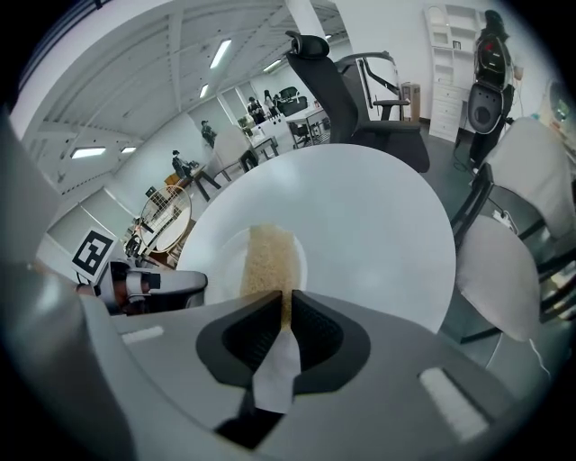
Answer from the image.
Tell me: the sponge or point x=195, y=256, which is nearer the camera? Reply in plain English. For the sponge versus point x=195, y=256, closer to the camera is the sponge.
